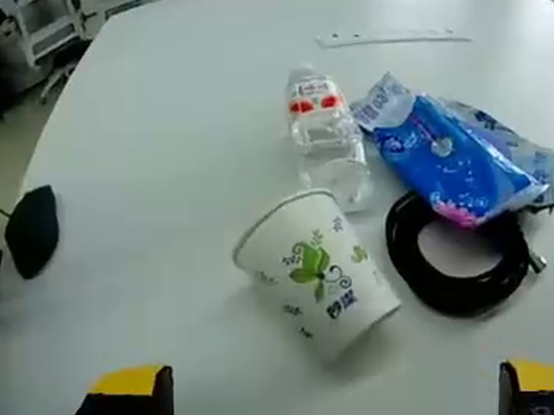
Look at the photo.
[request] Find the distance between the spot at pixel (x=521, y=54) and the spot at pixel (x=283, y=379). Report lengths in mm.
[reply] 660 millimeters
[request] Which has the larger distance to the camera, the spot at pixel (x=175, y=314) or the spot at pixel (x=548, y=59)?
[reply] the spot at pixel (x=548, y=59)
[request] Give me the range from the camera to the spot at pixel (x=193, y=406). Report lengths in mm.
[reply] 175 millimeters
